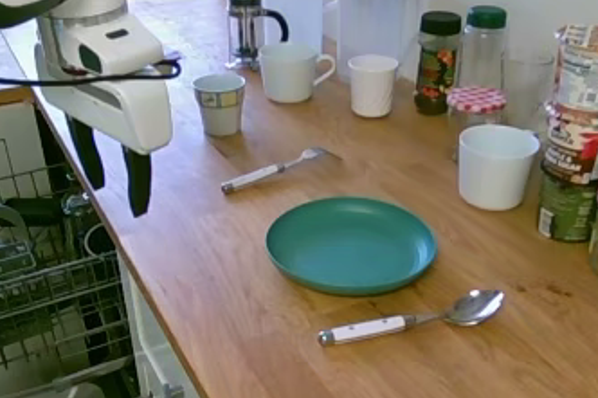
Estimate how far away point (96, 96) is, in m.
0.696
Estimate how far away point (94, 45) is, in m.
0.634
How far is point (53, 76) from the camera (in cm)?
74.4
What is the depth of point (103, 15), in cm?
64.6
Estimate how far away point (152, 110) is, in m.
0.661
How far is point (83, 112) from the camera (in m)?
0.727
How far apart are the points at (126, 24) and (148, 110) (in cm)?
8.7
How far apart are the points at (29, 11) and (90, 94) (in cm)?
13.0
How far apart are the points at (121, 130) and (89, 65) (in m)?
0.070
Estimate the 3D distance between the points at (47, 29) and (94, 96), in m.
0.076
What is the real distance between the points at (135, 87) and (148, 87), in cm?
1.3
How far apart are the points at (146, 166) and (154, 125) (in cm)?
7.7
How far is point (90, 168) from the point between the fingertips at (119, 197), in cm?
4.8
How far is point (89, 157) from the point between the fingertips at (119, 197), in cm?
5.6
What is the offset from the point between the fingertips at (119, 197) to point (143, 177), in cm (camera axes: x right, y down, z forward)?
4.0, -1.7, -5.8
